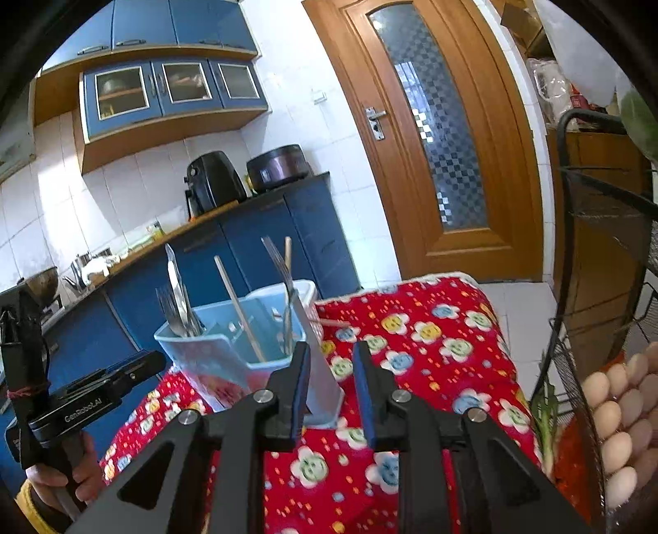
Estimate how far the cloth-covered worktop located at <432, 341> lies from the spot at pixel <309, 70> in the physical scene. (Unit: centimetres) 149.9 cm.
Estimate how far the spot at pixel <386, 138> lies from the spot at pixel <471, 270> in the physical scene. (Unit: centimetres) 83.4 cm.
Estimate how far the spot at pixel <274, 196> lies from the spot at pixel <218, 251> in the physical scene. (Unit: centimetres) 38.3 cm.
